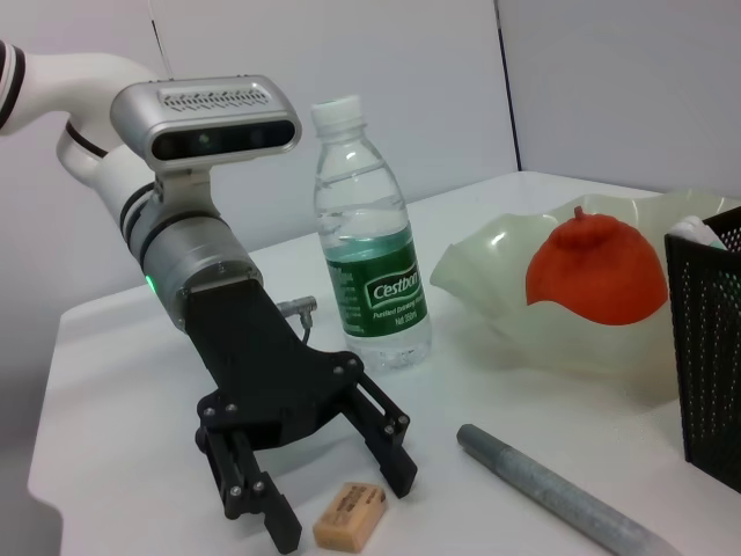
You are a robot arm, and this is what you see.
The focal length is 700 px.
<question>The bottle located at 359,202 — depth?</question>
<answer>43.2 centimeters</answer>
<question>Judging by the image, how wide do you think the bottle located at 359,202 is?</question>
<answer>5.7 centimeters</answer>
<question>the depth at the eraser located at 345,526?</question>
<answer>30.9 centimeters</answer>
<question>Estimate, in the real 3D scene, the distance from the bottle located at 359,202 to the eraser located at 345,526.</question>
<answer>19.9 centimeters</answer>
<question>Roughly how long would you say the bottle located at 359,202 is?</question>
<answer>17.5 centimeters</answer>
